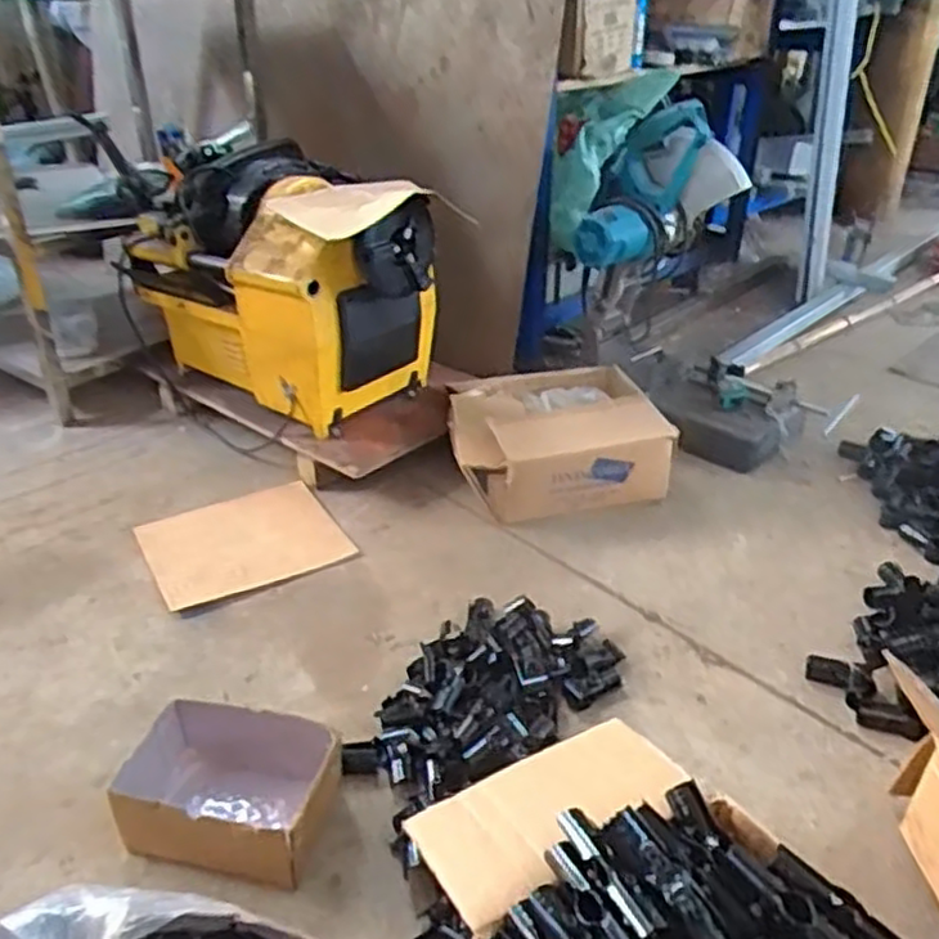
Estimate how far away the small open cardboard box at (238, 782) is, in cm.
92.3
